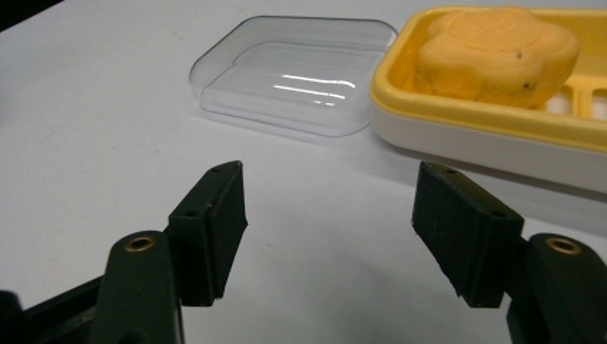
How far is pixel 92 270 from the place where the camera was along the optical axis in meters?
0.146

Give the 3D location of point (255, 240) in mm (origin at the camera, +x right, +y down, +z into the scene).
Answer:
(-22, 31, 141)

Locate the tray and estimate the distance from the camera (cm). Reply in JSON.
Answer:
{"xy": [486, 129], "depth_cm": 12.0}

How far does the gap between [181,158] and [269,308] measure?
110 millimetres

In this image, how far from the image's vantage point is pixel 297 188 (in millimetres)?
156

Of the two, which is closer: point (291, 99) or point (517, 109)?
point (517, 109)

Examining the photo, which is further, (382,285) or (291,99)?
(291,99)

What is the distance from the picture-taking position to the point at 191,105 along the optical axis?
22.4 cm

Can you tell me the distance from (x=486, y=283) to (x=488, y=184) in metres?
0.082

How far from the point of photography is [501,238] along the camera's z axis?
6.8 centimetres

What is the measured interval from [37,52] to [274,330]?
437 mm

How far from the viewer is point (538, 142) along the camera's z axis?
4.47 inches

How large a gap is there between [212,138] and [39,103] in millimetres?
195

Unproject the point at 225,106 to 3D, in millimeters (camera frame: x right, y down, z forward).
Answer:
(-53, -45, 215)

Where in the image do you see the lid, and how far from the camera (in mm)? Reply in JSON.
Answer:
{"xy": [294, 70], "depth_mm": 229}

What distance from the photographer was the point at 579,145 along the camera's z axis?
10.8cm

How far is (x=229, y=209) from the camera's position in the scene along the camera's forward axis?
0.270 feet

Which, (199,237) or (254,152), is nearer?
(199,237)

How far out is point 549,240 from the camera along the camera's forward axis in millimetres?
66
